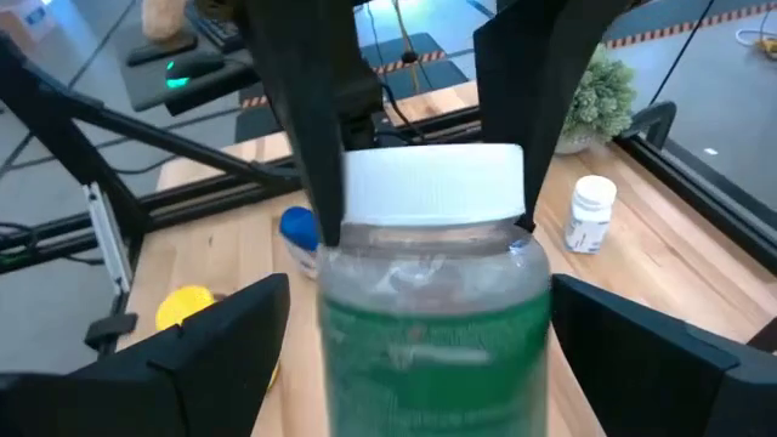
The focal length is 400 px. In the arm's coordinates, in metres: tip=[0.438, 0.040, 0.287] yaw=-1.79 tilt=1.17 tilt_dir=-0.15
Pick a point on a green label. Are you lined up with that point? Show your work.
Green label: pixel (435, 376)
Spot straight below the gripper: (423, 287)
Error right in the picture ≈ 0.001 m
Error up in the picture ≈ -0.027 m
Picture right, in the arm's axes = (cos(yaw), sin(yaw)) = (cos(-1.79), sin(-1.79)) = (-0.217, -0.976)
Picture up, in the arm's axes = (-sin(yaw), cos(yaw)) = (0.976, -0.217)
Move = error right × picture right + error up × picture up = 0.001 × (-0.217, -0.976) + (-0.027) × (0.976, -0.217) = (-0.027, 0.005) m
Goal = tip + move = (0.438, 0.040) + (-0.027, 0.005) = (0.411, 0.045) m
Distance to move = √((-0.027)² + 0.005²) = 0.027 m
Lined up (within 0.02 m)? 0.027 ≥ 0.02, so no
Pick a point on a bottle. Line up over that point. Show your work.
Bottle: pixel (435, 272)
Spot straight below the gripper: (423, 287)
Error right in the picture ≈ 0.004 m
Error up in the picture ≈ -0.011 m (measured parallel to the ground, though from here the point appears above the landing spot)
Picture right, in the arm's axes = (cos(yaw), sin(yaw)) = (cos(-1.79), sin(-1.79)) = (-0.217, -0.976)
Picture up, in the arm's axes = (-sin(yaw), cos(yaw)) = (0.976, -0.217)
Move = error right × picture right + error up × picture up = 0.004 × (-0.217, -0.976) + (-0.011) × (0.976, -0.217) = (-0.012, -0.002) m
Goal = tip + move = (0.438, 0.040) + (-0.012, -0.002) = (0.426, 0.038) m
Distance to move = √((-0.012)² + (-0.002)²) = 0.012 m
Lined up already (within 0.02 m)? 0.012 < 0.02, so yes
